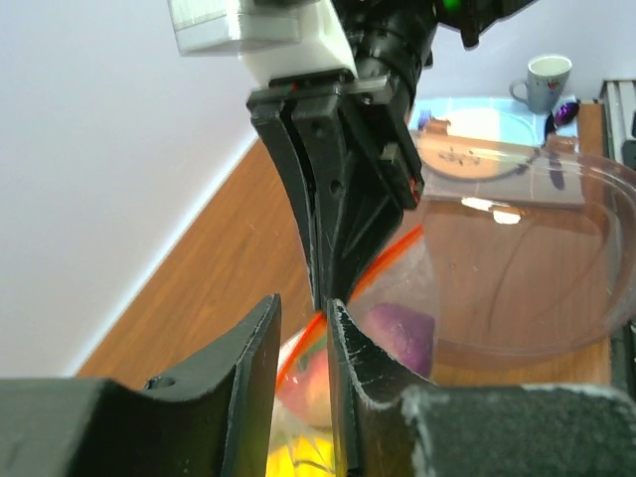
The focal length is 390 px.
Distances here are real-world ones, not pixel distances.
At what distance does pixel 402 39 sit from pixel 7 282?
0.576 m

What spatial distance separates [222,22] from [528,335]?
1.588ft

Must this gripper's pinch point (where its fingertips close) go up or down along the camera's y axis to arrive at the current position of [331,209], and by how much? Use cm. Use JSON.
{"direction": "up", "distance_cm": 4.1}

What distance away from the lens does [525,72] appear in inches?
31.21

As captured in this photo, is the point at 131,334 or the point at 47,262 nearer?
the point at 47,262

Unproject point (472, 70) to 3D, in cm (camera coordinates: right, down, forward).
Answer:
(31.8, -36.9, 82.6)

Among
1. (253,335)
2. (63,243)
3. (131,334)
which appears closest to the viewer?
(253,335)

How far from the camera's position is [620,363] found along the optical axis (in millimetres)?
432

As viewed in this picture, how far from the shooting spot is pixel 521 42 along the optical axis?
0.755 m

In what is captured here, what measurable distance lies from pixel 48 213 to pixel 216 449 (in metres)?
0.614

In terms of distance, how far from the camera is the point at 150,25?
0.649 metres

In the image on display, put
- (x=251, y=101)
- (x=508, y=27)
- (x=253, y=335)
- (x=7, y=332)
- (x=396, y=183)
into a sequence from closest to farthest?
(x=253, y=335), (x=251, y=101), (x=396, y=183), (x=7, y=332), (x=508, y=27)

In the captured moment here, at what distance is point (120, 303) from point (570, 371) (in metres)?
0.675

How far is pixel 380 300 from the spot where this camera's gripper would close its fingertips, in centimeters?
16.5

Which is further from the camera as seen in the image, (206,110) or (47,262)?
(206,110)

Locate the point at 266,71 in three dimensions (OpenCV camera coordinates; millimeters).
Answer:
(-29, -85, 193)

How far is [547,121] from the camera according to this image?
73.0cm

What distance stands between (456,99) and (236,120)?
49.1 cm

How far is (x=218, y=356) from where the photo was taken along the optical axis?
3.45 inches

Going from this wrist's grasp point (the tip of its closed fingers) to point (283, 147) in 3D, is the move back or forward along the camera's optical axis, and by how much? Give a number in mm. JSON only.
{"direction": "forward", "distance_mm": 50}

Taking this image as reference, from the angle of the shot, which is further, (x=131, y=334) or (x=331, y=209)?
(x=131, y=334)

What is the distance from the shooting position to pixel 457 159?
0.707 m

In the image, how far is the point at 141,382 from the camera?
0.563 metres

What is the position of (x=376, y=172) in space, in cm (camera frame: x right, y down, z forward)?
(2.8, -3.8, 21.0)

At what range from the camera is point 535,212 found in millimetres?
596

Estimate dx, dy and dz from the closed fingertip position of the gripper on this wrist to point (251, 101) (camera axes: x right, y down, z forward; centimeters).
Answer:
(-2.9, -9.7, 5.2)

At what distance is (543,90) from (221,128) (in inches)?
25.35
